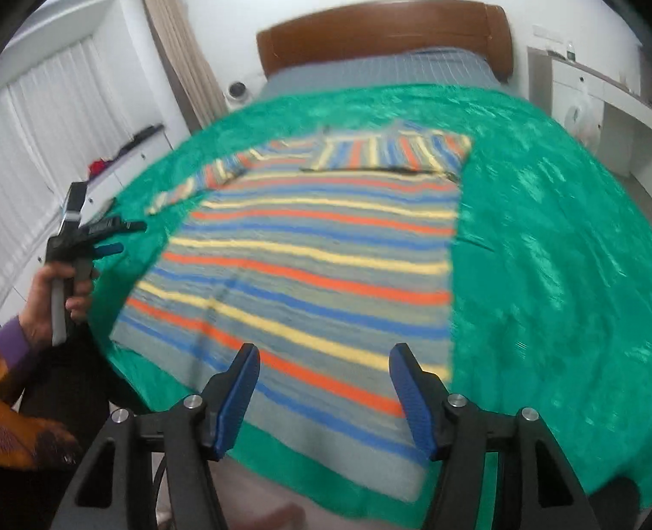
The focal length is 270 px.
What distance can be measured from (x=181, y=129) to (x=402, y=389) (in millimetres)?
2619

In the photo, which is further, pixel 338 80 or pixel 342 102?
pixel 338 80

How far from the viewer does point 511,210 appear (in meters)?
0.227

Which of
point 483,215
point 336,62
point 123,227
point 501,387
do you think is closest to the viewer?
point 501,387

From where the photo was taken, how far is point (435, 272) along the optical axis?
0.196 meters

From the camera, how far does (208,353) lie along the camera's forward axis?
0.194m

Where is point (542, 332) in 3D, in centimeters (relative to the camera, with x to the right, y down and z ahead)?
(15.6, 4.6, 13.9)

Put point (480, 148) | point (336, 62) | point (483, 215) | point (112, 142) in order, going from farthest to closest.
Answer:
point (112, 142) > point (336, 62) > point (480, 148) > point (483, 215)

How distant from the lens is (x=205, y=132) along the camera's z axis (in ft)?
3.047

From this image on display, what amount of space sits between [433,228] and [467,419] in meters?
0.193

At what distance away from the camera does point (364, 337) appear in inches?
6.92

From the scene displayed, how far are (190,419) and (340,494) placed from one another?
11.5 cm

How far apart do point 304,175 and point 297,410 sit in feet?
0.983

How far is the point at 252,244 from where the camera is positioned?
272 millimetres

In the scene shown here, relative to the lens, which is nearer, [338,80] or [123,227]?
[123,227]

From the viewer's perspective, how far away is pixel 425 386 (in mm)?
80

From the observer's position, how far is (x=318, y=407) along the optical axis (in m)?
0.154

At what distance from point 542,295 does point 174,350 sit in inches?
12.45

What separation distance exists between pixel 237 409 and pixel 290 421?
0.092 metres

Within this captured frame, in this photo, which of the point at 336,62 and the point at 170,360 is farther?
the point at 336,62

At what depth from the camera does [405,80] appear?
3.220ft

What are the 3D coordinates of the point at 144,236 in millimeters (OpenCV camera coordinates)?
(-308, -52, 373)

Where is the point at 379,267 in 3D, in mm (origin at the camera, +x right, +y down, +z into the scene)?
(43, 2, 212)
